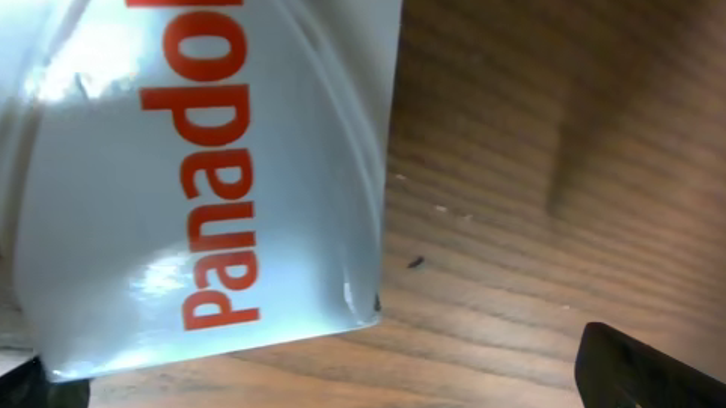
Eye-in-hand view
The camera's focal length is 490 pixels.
Question: how far behind the spot at (392, 187), depth-wise, is the spot at (552, 396), in centimeters?
Answer: 6.5 centimetres

Question: how far behind the spot at (466, 142), depth-wise, is the spot at (448, 371), in centimeters?
Answer: 3.7 centimetres

Question: camera to the spot at (380, 82) distance pls
Give it in centimeters.
Answer: 7.3 centimetres

Question: Range to the spot at (264, 249), in centimeters?
Answer: 7.4 centimetres

Question: Tell me the distance from the viewpoint to the spot at (100, 220). Give it in centimeters.
Answer: 6.4 centimetres

Question: Using depth, how far is the spot at (100, 220) from the spot at (264, 249), in centimeters?
Answer: 2.4 centimetres

